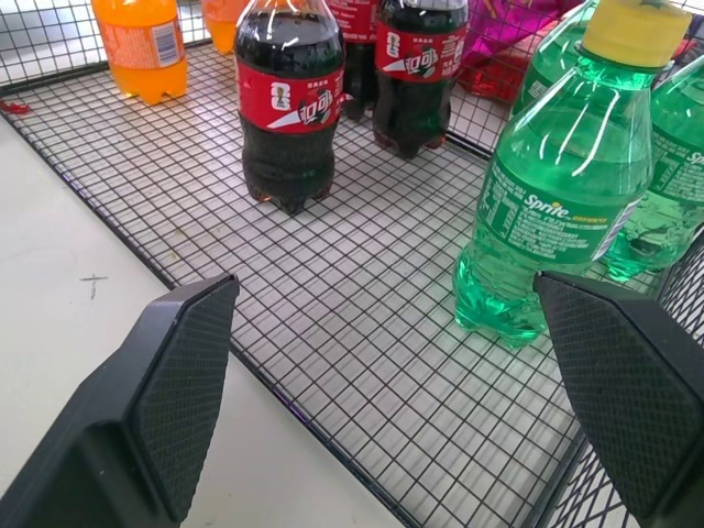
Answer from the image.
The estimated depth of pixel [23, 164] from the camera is 30.6 centimetres.
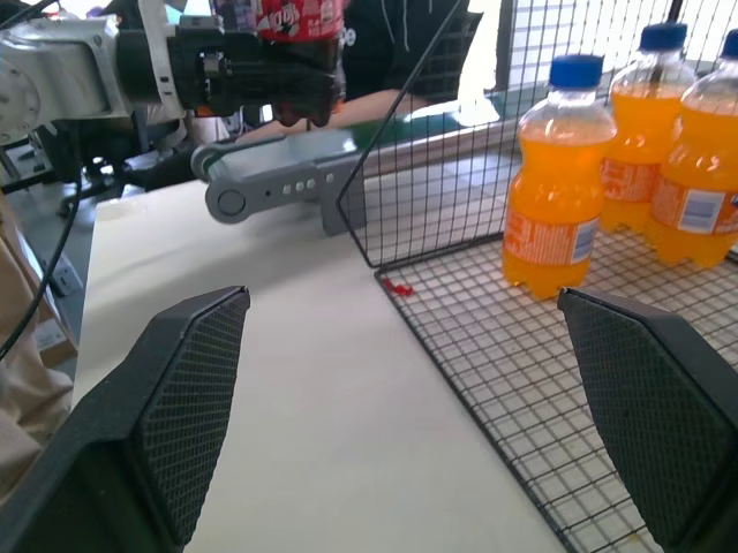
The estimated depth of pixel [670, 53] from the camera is 32.9 centimetres.
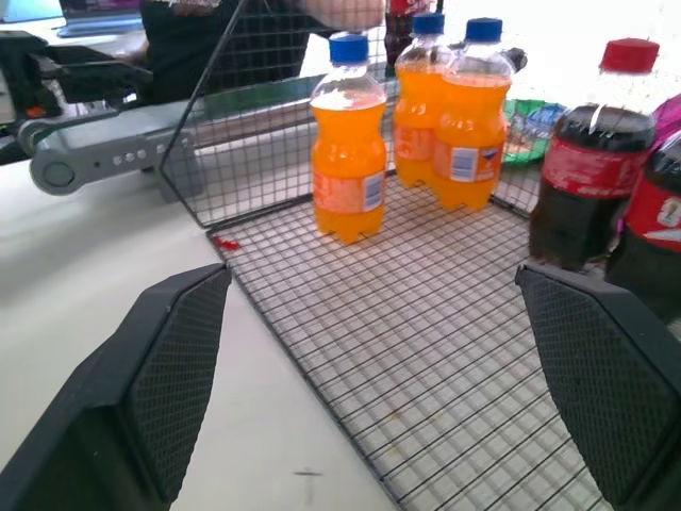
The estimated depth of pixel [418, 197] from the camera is 42.7 centimetres.
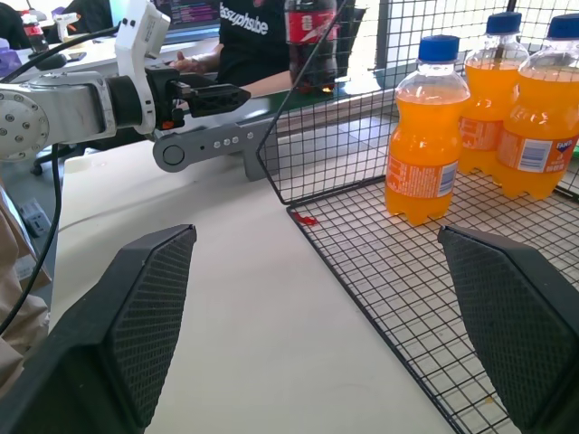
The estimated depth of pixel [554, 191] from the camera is 36.4 centimetres.
